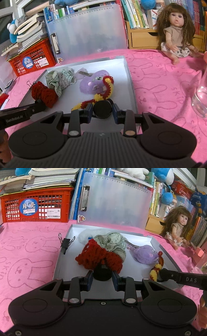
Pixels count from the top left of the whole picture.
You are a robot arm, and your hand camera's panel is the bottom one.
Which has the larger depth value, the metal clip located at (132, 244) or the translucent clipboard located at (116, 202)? The translucent clipboard
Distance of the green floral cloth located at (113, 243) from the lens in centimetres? 20.1cm
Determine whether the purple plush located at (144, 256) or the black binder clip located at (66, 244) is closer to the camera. The black binder clip
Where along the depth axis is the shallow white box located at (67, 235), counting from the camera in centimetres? 23.1cm
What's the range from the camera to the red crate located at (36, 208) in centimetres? 30.3cm
